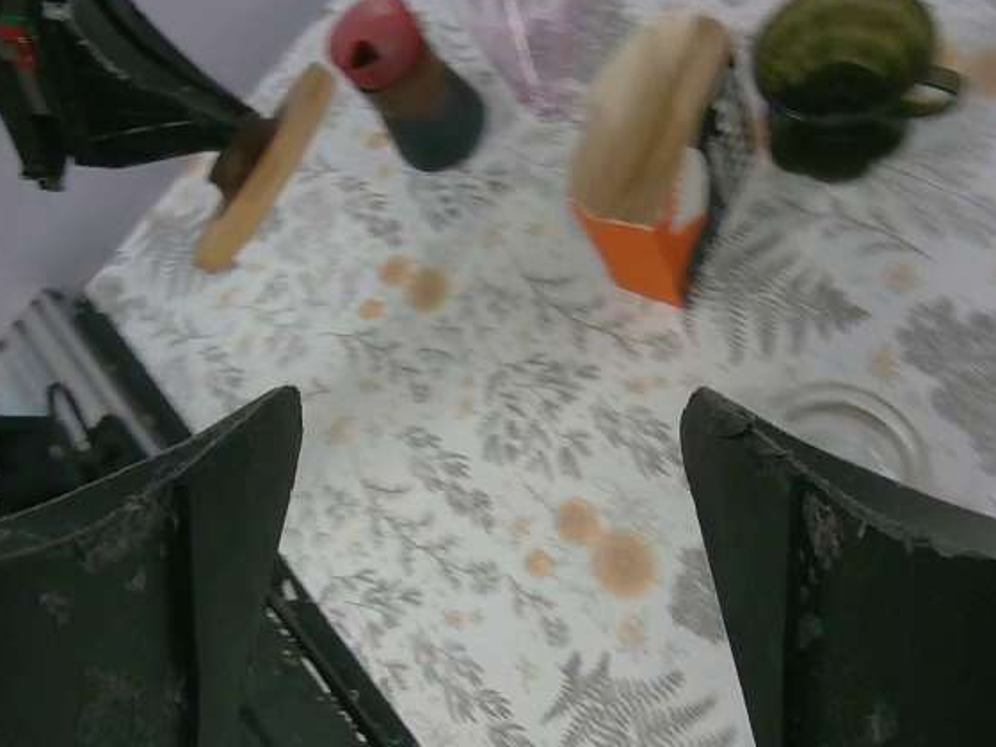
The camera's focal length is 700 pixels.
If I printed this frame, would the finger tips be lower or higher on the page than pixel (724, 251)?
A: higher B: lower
B
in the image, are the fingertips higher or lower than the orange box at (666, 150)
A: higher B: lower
B
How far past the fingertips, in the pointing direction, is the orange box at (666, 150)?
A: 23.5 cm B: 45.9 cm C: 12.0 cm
A
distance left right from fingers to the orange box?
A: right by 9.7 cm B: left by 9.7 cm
A
